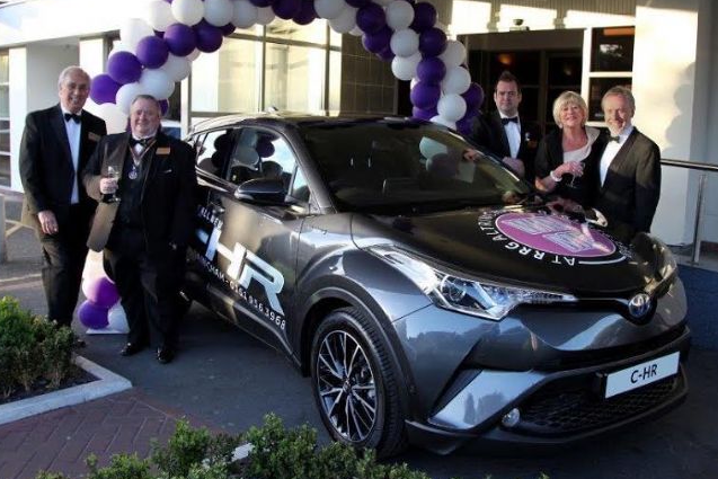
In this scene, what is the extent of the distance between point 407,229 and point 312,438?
1.11 m

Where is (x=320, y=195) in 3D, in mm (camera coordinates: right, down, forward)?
(-209, -240, 4246)

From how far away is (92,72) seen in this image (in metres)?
13.2

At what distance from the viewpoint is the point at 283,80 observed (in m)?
10.9

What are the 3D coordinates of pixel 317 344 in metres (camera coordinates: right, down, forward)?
(-0.22, 0.54, 4.06)

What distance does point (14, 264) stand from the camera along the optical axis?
8862mm

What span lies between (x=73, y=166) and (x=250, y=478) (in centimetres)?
304

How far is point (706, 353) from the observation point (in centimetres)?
584

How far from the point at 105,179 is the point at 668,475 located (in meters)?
3.78

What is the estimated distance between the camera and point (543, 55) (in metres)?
12.5

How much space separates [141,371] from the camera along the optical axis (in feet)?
17.2

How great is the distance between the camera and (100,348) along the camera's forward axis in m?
5.74

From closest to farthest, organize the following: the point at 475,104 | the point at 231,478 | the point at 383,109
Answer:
1. the point at 231,478
2. the point at 475,104
3. the point at 383,109

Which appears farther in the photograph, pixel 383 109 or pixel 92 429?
pixel 383 109

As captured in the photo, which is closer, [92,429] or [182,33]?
[92,429]

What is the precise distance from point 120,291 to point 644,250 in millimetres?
3560

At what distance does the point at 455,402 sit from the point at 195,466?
3.62 ft

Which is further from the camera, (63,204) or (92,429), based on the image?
(63,204)

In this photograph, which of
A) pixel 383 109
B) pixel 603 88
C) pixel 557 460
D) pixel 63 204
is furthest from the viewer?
pixel 383 109

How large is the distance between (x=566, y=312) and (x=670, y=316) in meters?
0.69

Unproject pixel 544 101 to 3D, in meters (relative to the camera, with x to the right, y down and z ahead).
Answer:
(3.06, -2.27, 12.67)

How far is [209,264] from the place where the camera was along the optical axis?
5.27 metres

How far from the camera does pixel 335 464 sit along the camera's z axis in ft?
10.2
